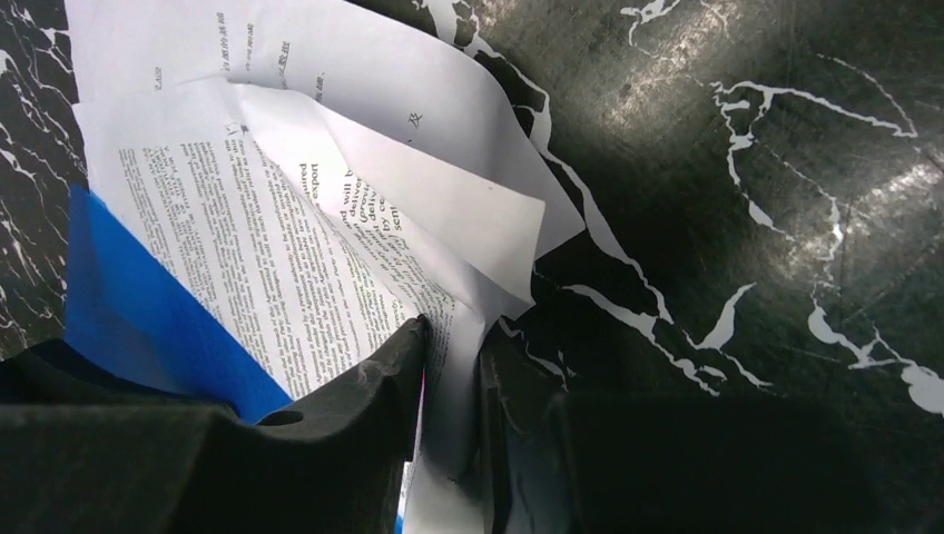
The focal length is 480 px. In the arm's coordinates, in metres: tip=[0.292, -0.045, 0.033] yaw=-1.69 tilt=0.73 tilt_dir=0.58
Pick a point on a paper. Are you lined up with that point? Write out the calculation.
Paper: at (323, 49)
Where the gripper would land, going straight down: (447, 329)
Offset right in the image ≈ -0.057 m
Offset up in the image ≈ 0.084 m
Image right, in the arm's axes = (cos(yaw), sin(yaw)) = (cos(-1.69), sin(-1.69)) = (-0.119, -0.993)
Image up, in the arm's axes = (-sin(yaw), cos(yaw)) = (0.993, -0.119)
Move = offset right · image right + offset up · image up = -0.057 · (-0.119, -0.993) + 0.084 · (0.993, -0.119) = (0.090, 0.047) m
Goal = tip + move = (0.292, -0.045) + (0.090, 0.047) = (0.382, 0.002) m
Distance to move = √(0.090² + 0.047²) = 0.102 m
Lined up (within 0.02 m)? 0.102 ≥ 0.02, so no
